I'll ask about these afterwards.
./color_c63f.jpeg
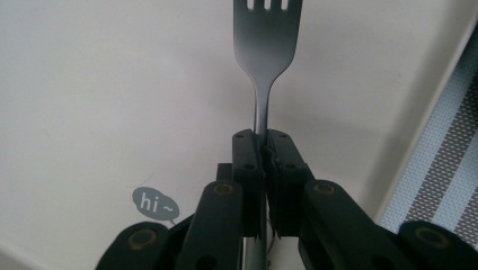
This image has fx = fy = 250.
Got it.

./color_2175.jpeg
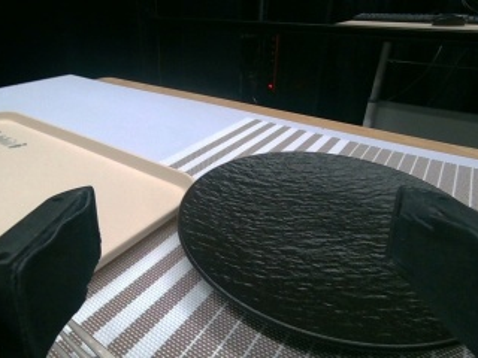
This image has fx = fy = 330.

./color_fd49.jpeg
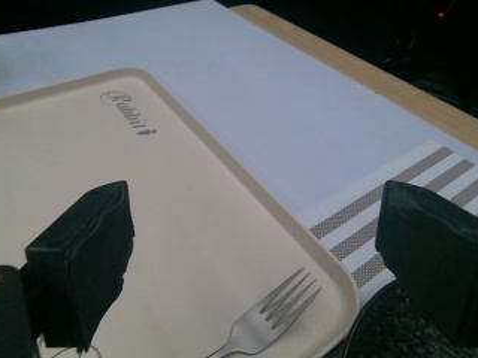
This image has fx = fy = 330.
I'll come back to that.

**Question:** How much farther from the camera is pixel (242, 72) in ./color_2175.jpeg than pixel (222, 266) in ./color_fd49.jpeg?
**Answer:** 1728 mm

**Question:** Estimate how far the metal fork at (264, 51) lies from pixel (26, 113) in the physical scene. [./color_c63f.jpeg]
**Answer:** 172 mm

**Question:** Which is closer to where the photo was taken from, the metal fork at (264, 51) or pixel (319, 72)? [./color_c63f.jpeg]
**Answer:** the metal fork at (264, 51)

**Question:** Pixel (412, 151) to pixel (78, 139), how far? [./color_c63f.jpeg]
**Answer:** 199 mm

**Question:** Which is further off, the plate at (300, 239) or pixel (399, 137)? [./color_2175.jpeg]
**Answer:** pixel (399, 137)

